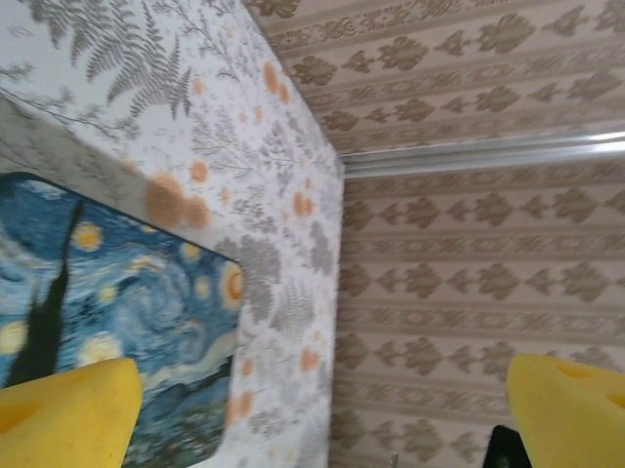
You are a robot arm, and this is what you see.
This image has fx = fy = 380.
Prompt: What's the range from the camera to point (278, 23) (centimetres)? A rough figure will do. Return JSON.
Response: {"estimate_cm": 51}

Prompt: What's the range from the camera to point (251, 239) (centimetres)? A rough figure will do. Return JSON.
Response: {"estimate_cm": 44}

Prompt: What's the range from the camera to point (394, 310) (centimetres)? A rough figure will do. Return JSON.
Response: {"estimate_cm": 74}

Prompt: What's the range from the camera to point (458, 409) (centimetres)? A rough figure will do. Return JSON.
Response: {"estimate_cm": 65}

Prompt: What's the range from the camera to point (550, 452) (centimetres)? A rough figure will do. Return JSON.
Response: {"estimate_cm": 8}

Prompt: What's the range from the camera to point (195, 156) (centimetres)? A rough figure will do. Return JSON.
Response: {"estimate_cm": 35}

